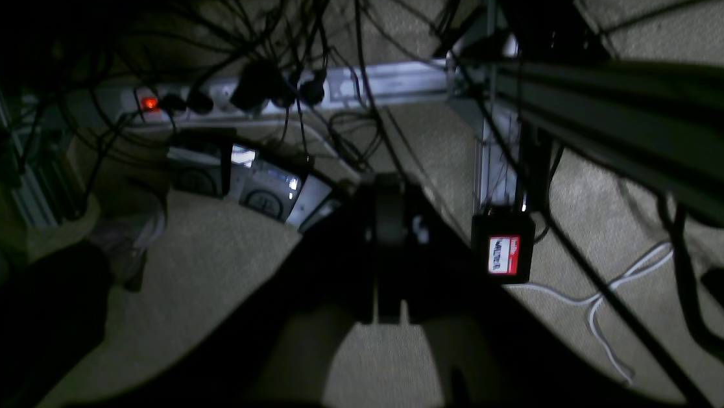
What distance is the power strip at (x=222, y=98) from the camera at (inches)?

21 inches or so.

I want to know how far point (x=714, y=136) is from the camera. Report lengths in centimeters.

It's about 15 centimeters away.

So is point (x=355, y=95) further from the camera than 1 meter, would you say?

no

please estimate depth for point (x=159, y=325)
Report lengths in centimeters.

Maybe 84 centimeters.

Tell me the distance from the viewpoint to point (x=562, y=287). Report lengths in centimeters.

Roughly 71 centimeters.

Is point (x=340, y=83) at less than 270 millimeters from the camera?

no

